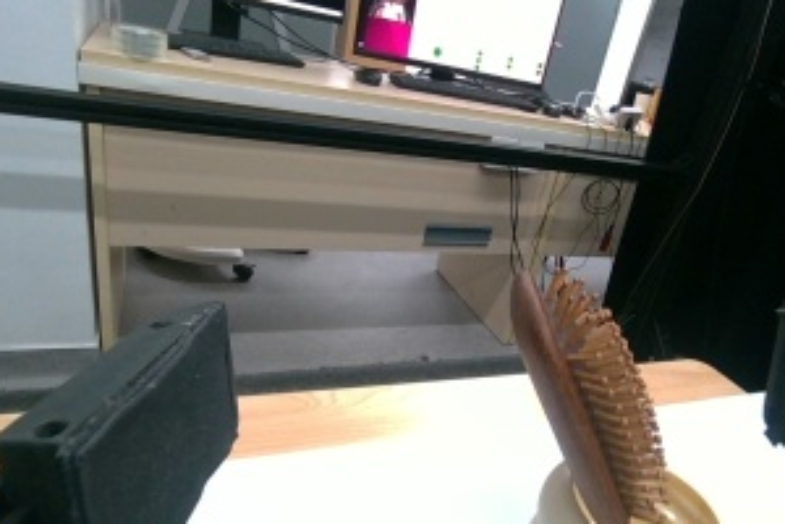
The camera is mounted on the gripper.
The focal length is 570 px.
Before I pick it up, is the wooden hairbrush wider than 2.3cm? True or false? true
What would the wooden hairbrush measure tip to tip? about 10.7cm
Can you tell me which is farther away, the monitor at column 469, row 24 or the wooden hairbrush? the monitor
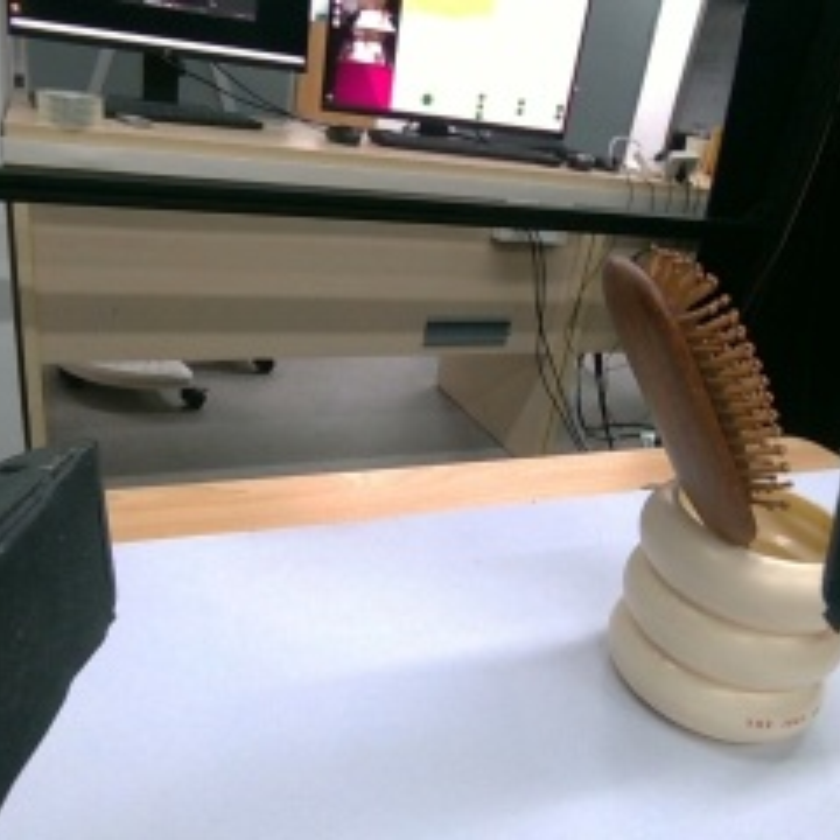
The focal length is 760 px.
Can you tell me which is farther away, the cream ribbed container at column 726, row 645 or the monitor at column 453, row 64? the monitor
